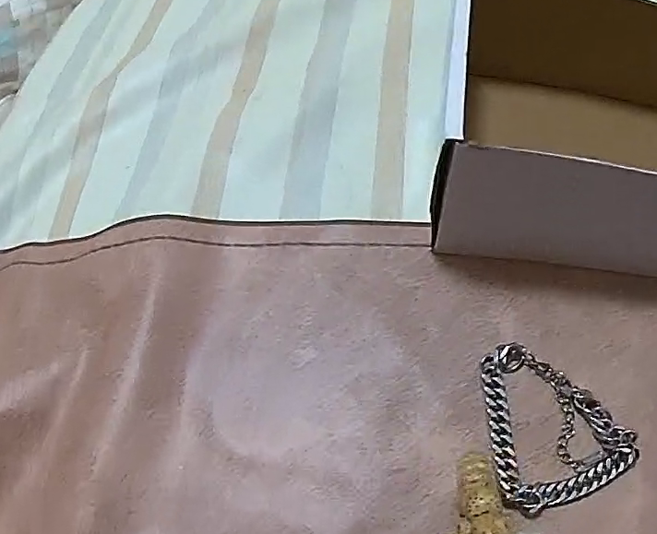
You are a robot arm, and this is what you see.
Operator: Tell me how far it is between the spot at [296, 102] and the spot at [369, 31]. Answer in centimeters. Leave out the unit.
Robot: 6.8
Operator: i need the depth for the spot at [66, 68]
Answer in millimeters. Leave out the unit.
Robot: 319
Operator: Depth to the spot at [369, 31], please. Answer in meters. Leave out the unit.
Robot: 0.304
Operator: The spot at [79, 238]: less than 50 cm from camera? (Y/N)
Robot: Y
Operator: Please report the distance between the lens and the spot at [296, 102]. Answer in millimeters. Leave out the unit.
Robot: 277
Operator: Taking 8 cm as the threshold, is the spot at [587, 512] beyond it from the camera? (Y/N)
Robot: Y
